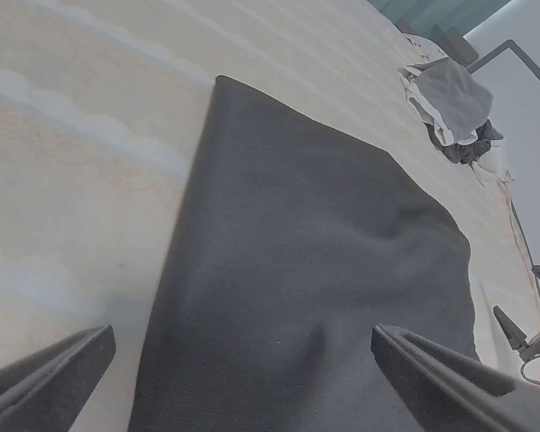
Which is further off, the spot at (198, 352) or the spot at (277, 249)? Answer: the spot at (277, 249)
Is the spot at (81, 192) or the spot at (233, 103) the nearer one? Answer: the spot at (81, 192)
How much farther away does the spot at (245, 90) sit than the spot at (46, 304)? Answer: approx. 9.6 centimetres
is the camera less than 20 centimetres away from the spot at (282, 324)
(Y/N) Answer: Y
